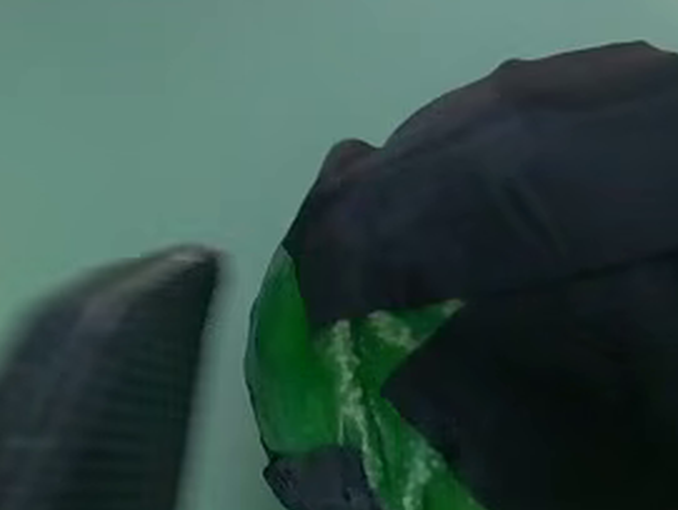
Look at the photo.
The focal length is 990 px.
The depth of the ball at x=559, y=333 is 76mm.
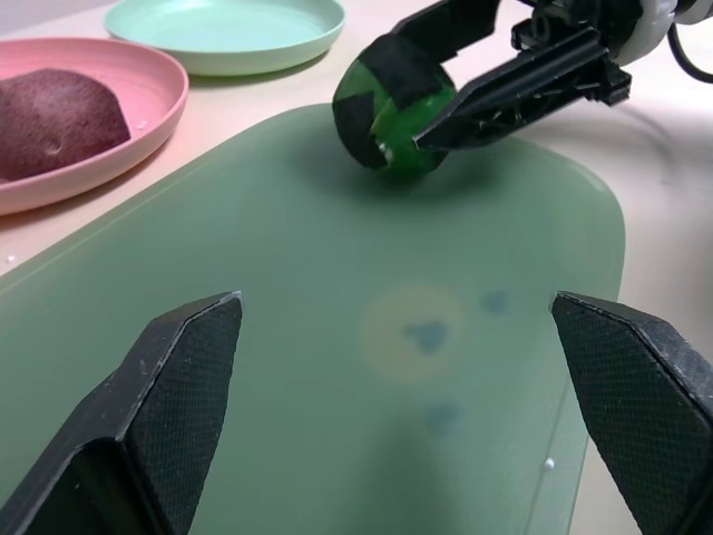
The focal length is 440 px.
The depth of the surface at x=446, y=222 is 202mm.
